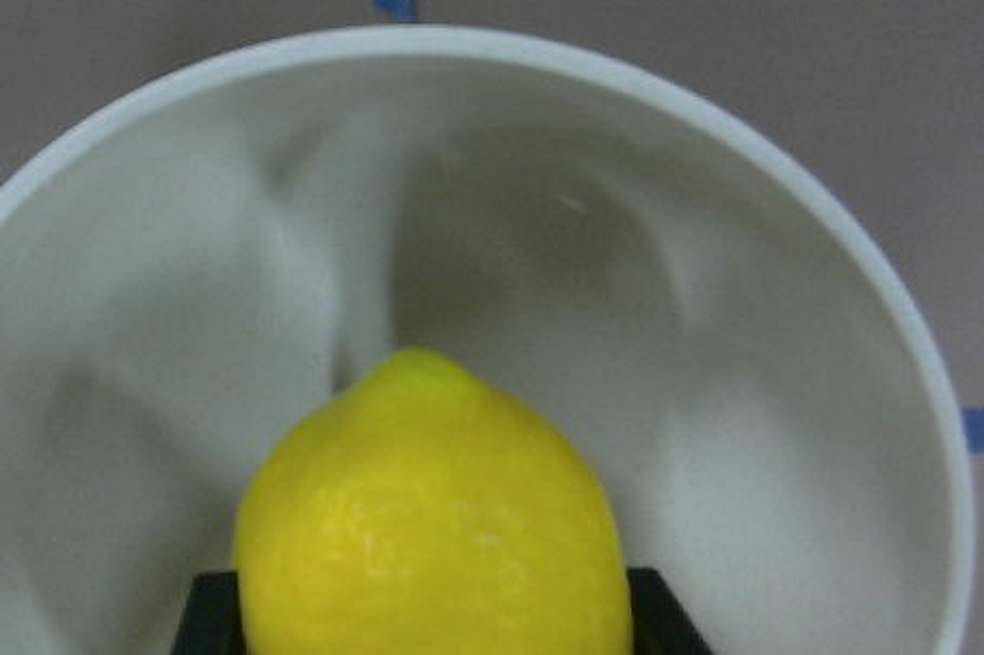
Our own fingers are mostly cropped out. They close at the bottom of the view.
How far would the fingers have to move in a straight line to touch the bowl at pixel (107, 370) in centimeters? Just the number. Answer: 7.2
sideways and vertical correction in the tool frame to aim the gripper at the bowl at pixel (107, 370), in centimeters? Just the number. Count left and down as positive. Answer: 5.6, -3.5
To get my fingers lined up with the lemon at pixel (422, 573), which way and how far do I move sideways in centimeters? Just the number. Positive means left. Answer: 0.2
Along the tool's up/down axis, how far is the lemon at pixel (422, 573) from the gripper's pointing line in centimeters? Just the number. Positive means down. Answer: -2.0
